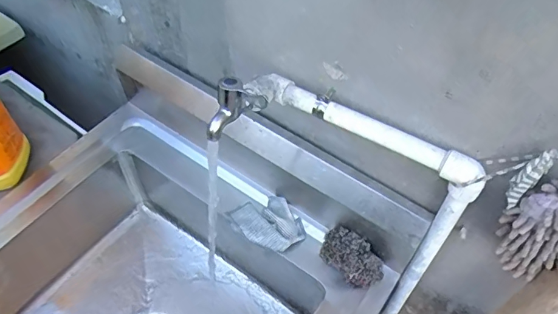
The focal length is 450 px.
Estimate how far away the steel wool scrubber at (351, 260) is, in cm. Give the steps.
Endpoints: (327, 232), (379, 280)
True size ≈ 10.7 cm
Size in the image = √((379 - 327)² + (280 - 232)²) = 71 px
Distance from the camera = focal length × true size / size in the image = 450 × 10.7 / 71 = 67.8 cm
